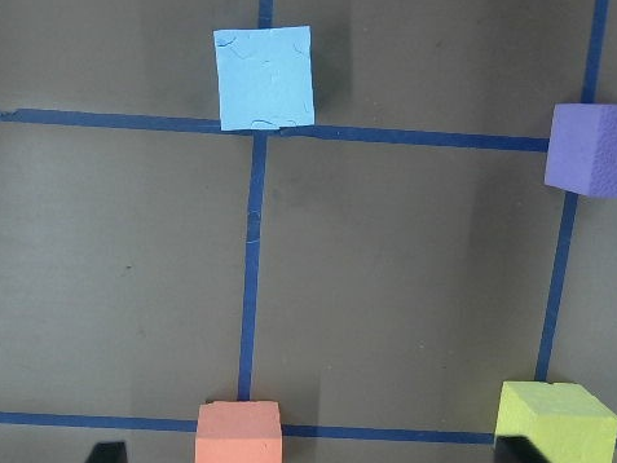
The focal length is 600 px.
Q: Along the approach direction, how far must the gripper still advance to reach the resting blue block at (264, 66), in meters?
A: 0.226m
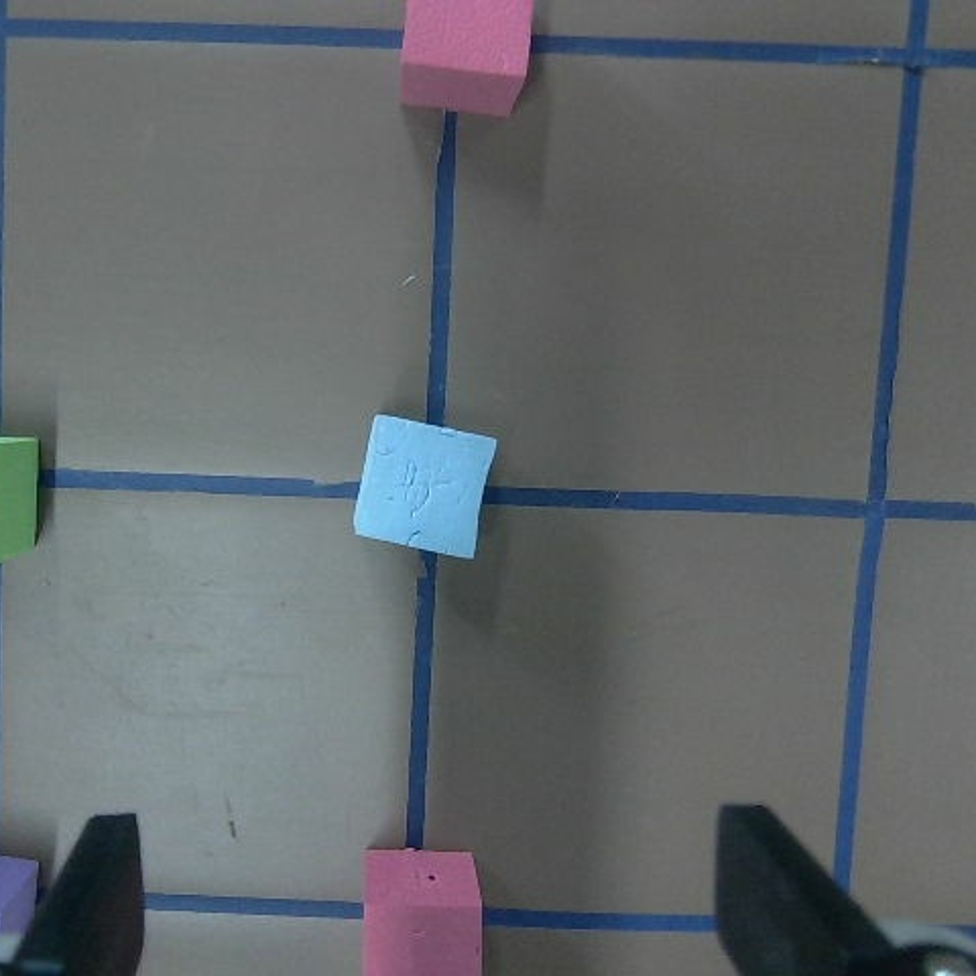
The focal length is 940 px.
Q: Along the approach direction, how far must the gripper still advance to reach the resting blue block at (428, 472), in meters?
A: 0.305m
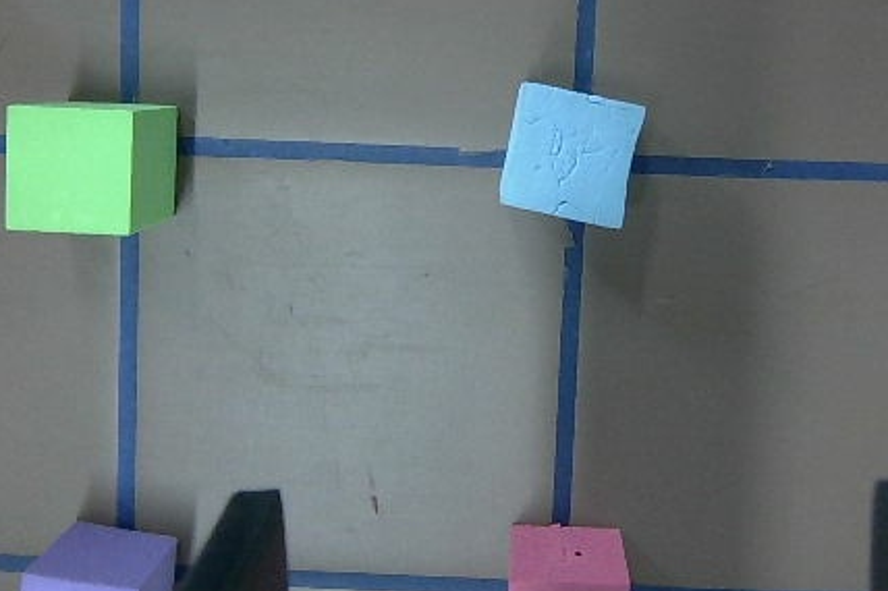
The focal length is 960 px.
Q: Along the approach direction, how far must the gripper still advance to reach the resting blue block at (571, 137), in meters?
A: 0.304m
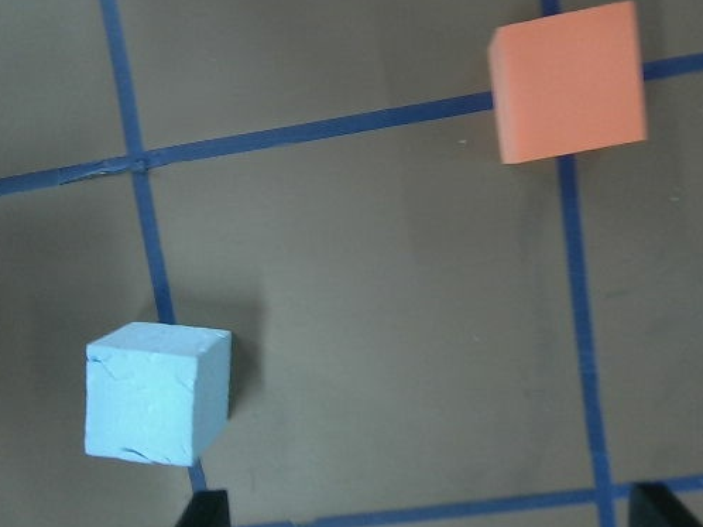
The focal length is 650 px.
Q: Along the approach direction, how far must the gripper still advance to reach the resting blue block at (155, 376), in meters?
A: 0.175m
